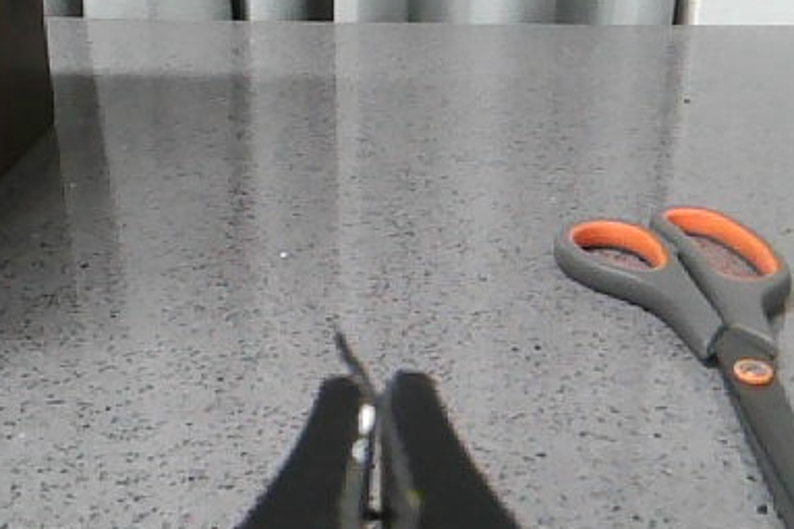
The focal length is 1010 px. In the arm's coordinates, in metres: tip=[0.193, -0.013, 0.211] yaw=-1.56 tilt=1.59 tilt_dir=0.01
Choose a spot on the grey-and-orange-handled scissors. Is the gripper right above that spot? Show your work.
Grey-and-orange-handled scissors: pixel (716, 337)
Spot straight below the gripper: below the picture
Offset right in the picture ~ 0.101 m
Offset up in the picture ~ 0.180 m
Picture right, in the arm's axes = (cos(yaw), sin(yaw)) = (cos(-1.56), sin(-1.56)) = (0.011, -1.000)
Picture up, in the arm's axes = (-sin(yaw), cos(yaw)) = (1.000, 0.011)
Move = offset right * picture right + offset up * picture up = 0.101 * (0.011, -1.000) + 0.180 * (1.000, 0.011) = (0.181, -0.099) m
Goal = tip + move = (0.193, -0.013) + (0.181, -0.099) = (0.374, -0.112) m
Distance to move = sqrt(0.181**2 + (-0.099)**2) = 0.206 m
Lined up (within 0.02 m)? 0.206 >= 0.02, so no
